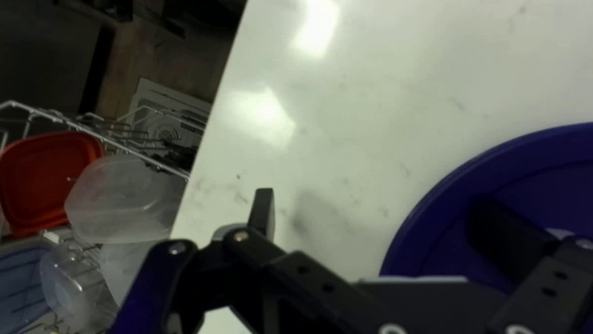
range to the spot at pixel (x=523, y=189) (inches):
5.8
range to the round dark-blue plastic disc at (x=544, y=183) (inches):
5.7
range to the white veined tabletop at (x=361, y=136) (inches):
6.7
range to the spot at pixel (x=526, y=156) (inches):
5.7
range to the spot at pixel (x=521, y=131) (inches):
6.0
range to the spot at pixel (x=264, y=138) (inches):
7.2
